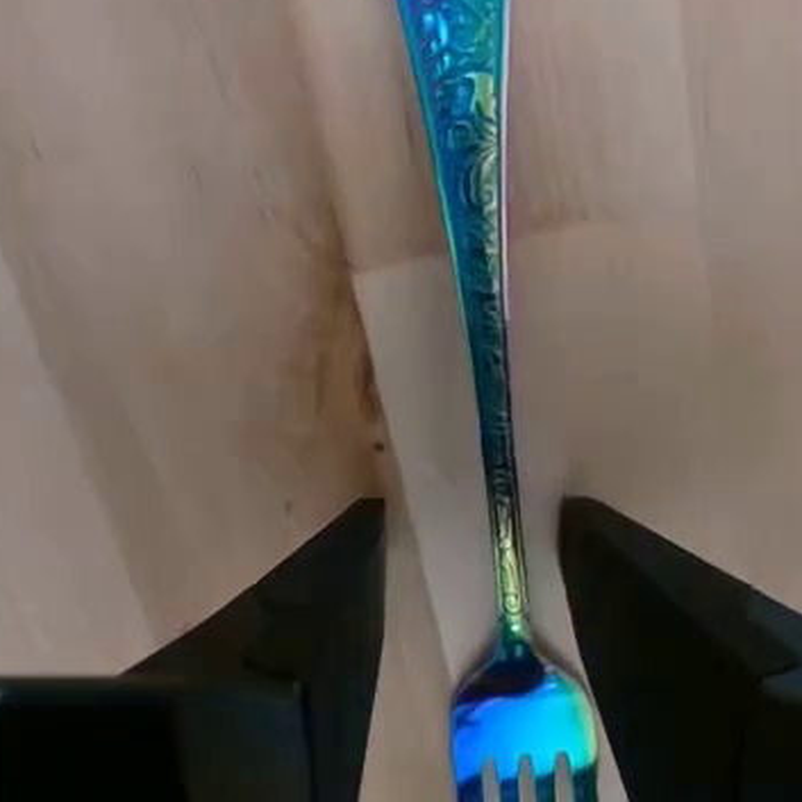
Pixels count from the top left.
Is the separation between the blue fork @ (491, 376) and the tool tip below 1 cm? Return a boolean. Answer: false
